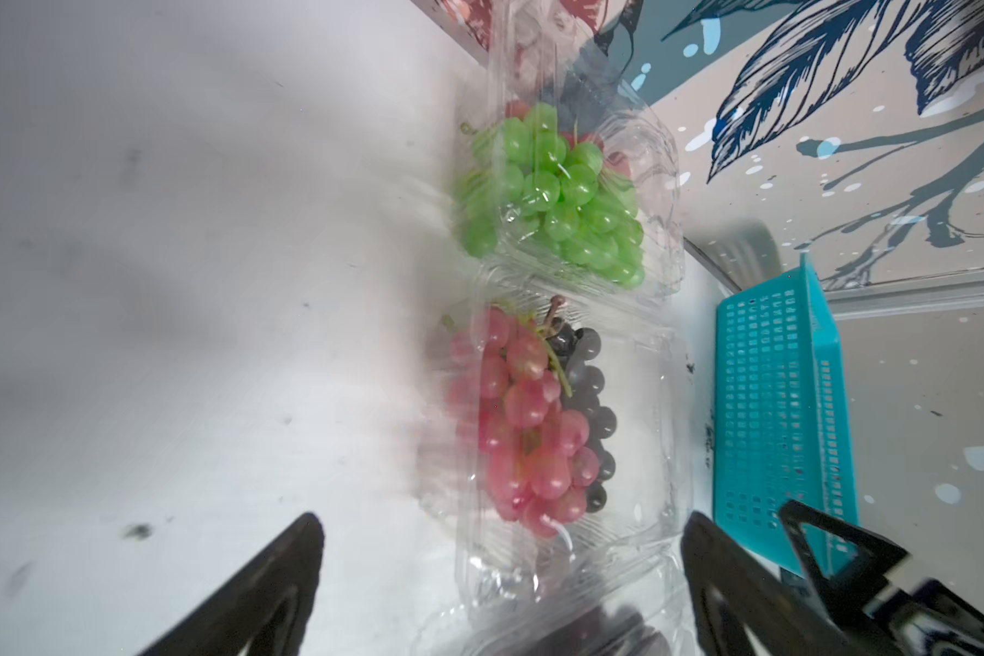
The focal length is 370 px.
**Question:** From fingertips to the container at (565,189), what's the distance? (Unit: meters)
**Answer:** It's 0.142 m.

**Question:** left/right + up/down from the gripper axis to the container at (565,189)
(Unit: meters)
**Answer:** To center the container at (565,189) on the tool axis, the gripper moves 0.032 m to the right and 0.060 m up.

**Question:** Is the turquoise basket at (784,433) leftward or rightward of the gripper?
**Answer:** Pretty sure it's right.

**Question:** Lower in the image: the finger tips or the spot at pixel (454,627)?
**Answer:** In the image, the spot at pixel (454,627) appears lower than the finger tips.

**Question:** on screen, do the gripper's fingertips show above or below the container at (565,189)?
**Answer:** In the picture, the gripper's fingertips are below the container at (565,189).

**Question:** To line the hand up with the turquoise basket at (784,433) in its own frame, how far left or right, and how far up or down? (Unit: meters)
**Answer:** It's 0.303 m to the right and 0.190 m down.

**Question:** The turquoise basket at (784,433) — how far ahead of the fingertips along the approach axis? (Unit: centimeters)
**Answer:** That'd be 23.6 cm.

